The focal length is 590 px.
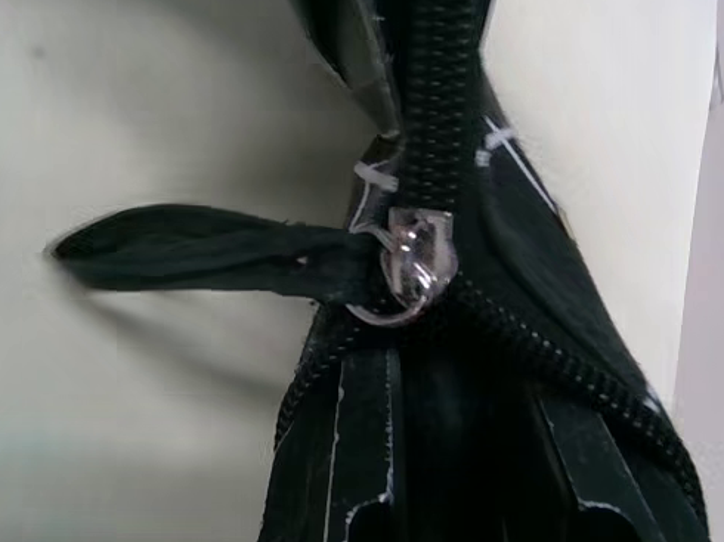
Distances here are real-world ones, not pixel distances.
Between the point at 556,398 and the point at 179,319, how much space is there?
80 mm

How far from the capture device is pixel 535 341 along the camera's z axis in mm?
64

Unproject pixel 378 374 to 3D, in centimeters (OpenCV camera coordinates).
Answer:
(0.2, 1.2, 6.6)

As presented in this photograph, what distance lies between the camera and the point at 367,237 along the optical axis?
70 mm

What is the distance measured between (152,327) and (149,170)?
0.103 feet

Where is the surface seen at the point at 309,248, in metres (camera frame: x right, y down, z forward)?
(-0.006, -0.003, 0.072)

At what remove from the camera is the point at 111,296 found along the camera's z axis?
0.11m

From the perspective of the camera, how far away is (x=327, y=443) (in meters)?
0.06

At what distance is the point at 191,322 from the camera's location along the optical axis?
0.12 m

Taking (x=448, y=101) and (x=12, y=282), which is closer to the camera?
(x=448, y=101)

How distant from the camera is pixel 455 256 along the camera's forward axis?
0.07m

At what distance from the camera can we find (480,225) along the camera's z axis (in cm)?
7.0

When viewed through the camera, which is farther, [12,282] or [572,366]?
[12,282]

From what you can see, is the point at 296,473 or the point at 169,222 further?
the point at 169,222

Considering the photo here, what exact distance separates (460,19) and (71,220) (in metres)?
0.08

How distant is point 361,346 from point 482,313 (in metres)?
0.01

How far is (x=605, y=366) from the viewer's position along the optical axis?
0.06m

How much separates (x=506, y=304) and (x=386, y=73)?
0.03m

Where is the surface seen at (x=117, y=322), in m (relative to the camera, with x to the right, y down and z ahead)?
(-0.046, 0.010, 0.113)

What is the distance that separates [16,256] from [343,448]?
78 millimetres

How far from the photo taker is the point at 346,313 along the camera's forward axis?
0.07 meters
